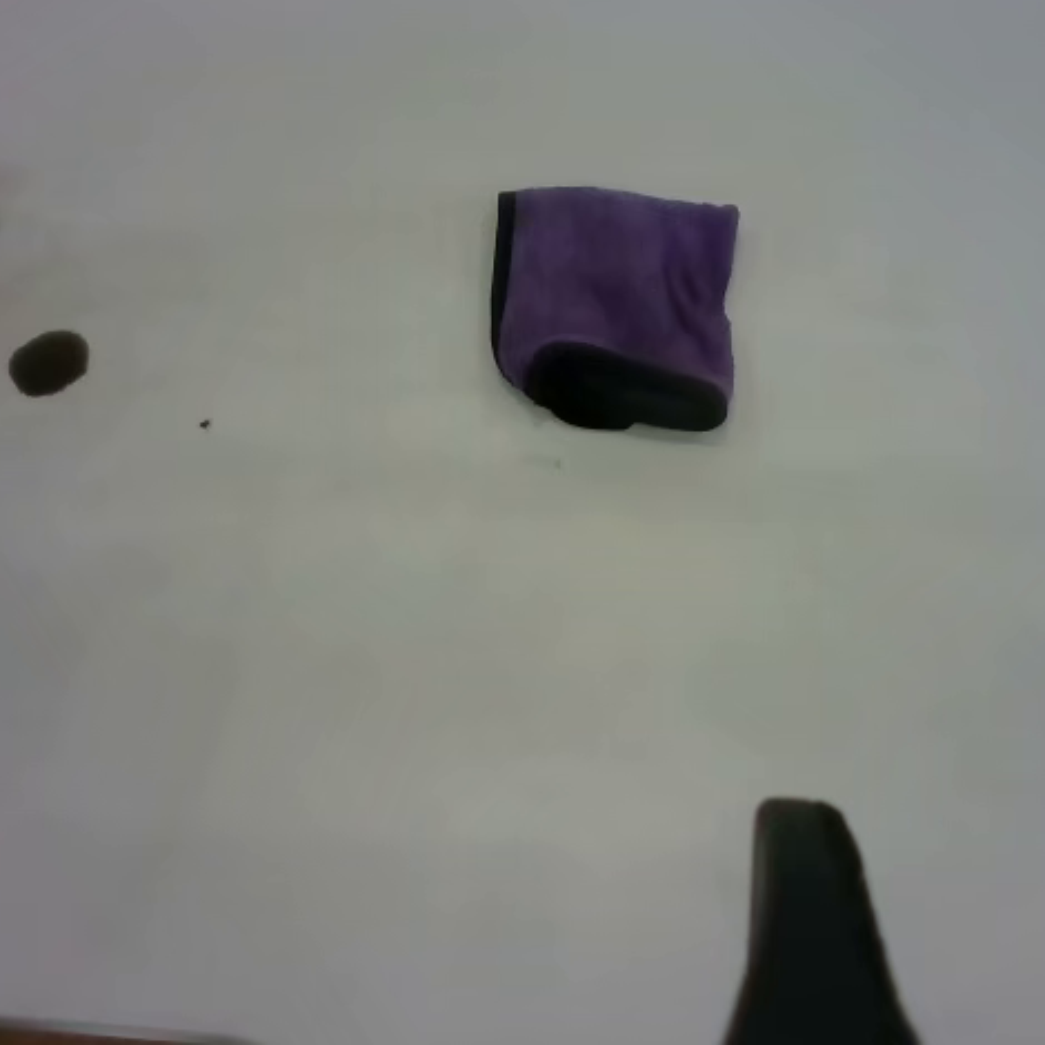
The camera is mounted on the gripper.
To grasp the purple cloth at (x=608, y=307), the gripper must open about 100mm.
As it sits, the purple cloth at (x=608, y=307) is 35mm tall.
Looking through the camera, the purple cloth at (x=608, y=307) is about 587mm away.
